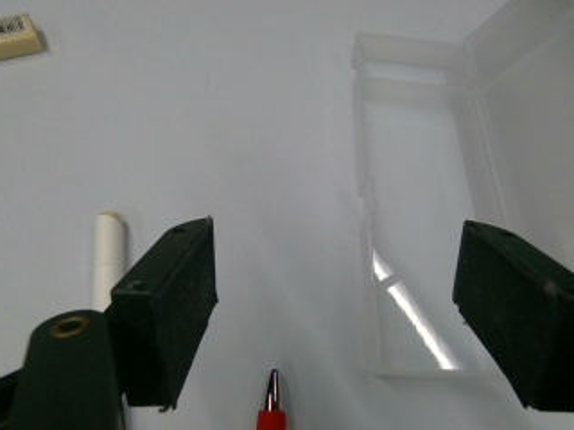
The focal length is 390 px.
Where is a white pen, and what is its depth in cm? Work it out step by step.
Pixel: (108, 266)
Endpoints: (93, 261), (123, 262)
Apparent size = sqrt((123 - 93)**2 + (262 - 261)**2) = 30 px
True size ~ 1.3 cm
Depth = focal length * true size / apparent size = 390 * 1.3 / 30 = 16.9 cm
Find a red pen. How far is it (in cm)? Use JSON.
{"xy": [273, 412], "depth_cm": 15.6}
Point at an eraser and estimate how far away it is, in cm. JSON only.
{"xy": [6, 36], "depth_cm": 23.3}
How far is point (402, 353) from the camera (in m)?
0.182
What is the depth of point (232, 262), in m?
0.194
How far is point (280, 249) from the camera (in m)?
0.200
